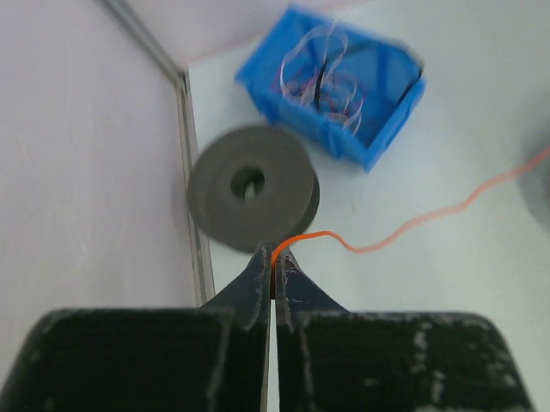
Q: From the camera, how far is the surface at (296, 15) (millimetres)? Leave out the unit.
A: 525
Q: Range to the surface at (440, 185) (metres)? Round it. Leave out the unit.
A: 0.49
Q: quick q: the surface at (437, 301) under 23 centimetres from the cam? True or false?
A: false
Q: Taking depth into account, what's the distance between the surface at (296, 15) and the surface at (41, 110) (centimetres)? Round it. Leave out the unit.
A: 38
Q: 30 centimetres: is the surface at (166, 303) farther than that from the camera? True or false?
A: true
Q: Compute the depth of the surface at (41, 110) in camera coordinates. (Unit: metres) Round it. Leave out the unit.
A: 0.37
